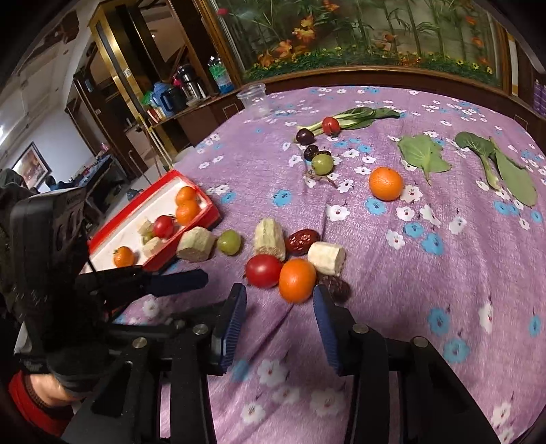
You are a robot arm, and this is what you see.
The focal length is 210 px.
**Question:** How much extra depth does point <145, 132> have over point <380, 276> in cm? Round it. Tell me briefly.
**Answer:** Roughly 154 centimeters farther from the camera.

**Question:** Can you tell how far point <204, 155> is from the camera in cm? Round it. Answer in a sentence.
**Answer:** I'd estimate 43 centimeters.

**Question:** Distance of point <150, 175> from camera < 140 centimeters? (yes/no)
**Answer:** No

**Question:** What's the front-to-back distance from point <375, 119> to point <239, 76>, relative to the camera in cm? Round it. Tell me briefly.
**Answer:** Roughly 83 centimeters farther from the camera.

